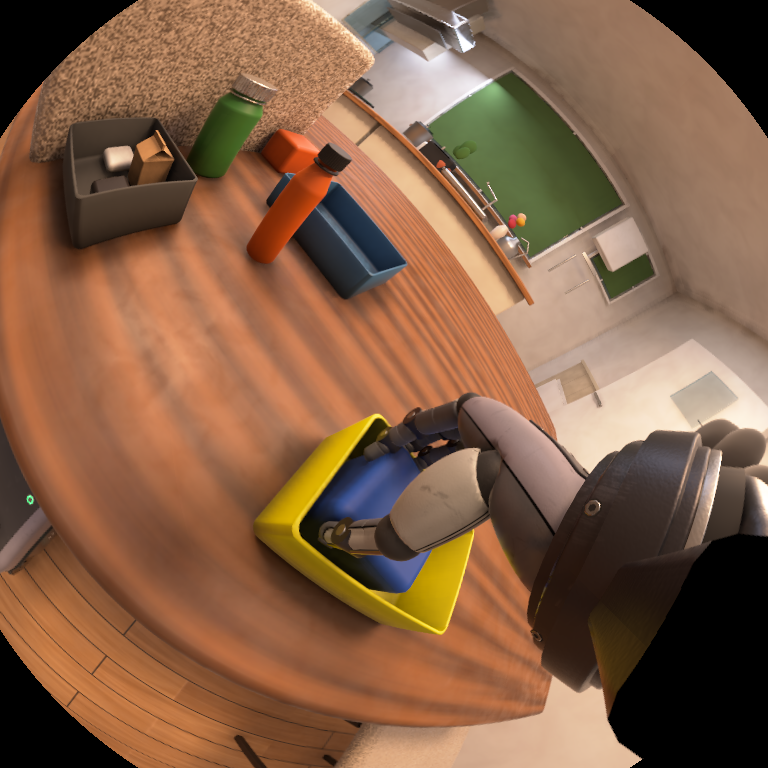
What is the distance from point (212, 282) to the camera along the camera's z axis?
0.19 meters

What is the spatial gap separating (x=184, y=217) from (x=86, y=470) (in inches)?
9.15

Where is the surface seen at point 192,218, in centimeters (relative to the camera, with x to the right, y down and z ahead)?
(-18.7, -16.1, 18.7)

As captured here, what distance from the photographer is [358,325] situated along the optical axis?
311 mm

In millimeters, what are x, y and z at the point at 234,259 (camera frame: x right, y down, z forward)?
(-140, -116, 213)

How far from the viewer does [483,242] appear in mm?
1642

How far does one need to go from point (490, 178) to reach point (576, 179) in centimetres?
108.5

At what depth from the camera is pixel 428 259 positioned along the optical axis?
0.66 metres

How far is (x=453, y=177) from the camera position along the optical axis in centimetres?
193.4

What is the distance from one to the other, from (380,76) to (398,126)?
3.307 ft

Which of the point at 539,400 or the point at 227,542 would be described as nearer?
the point at 227,542

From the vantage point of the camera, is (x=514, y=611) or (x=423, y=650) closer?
(x=423, y=650)

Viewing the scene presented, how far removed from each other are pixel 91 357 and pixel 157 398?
0.06 m

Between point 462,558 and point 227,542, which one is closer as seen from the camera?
point 227,542

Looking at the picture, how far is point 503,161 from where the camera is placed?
2.28 metres

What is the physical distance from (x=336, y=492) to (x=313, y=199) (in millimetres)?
219

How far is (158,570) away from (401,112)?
14.319ft

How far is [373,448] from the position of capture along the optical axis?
0.520 ft

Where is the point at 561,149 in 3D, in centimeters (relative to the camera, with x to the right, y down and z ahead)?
(208.0, -274.8, 188.5)

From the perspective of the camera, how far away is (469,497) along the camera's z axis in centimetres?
7.0

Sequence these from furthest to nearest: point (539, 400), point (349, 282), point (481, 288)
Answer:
point (481, 288)
point (539, 400)
point (349, 282)

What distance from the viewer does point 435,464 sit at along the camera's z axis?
0.274 feet

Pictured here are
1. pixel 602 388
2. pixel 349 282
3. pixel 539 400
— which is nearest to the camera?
pixel 349 282
